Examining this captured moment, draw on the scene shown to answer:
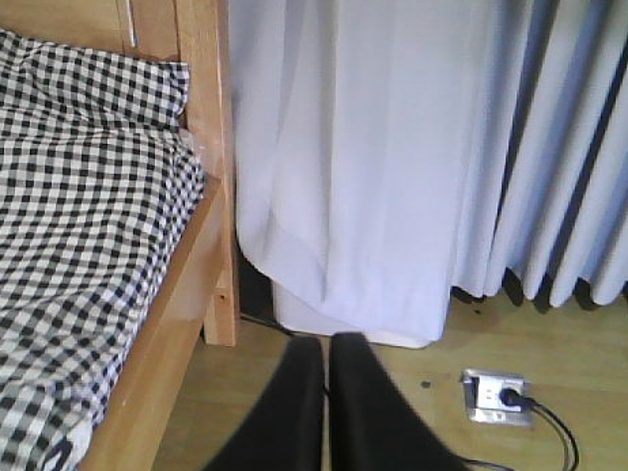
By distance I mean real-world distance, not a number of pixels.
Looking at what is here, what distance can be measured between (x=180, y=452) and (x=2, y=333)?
2.044 feet

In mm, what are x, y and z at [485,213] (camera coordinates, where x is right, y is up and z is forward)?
(344, 44, 1340)

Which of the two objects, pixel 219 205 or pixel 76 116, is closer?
pixel 76 116

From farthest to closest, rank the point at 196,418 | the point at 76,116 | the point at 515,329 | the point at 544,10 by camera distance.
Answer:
1. the point at 515,329
2. the point at 196,418
3. the point at 544,10
4. the point at 76,116

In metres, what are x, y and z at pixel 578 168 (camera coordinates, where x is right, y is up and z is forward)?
(0.502, 0.127, 1.270)

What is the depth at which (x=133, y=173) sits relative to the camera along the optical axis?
34.35 inches

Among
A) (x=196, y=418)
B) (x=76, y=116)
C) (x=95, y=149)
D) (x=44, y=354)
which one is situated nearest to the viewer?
(x=44, y=354)

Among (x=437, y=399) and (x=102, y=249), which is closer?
(x=102, y=249)

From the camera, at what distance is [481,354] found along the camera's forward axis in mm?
1387

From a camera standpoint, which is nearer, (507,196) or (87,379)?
(87,379)

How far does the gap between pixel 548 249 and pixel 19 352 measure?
1081 millimetres

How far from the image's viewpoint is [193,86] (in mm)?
1038

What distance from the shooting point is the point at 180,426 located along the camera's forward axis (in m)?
1.223

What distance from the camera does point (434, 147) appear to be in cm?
113.8

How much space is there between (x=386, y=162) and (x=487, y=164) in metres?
0.234

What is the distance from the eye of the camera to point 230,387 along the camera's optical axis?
1.297m

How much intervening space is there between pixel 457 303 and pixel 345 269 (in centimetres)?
40.0

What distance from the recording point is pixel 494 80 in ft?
3.877

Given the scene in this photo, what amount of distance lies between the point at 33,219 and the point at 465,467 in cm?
82.1

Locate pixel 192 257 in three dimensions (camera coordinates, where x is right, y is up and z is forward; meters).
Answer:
(-0.176, -0.032, 0.981)

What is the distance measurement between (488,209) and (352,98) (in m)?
0.419

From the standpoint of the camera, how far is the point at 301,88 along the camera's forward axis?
1124 millimetres

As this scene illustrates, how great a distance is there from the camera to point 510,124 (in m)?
1.214
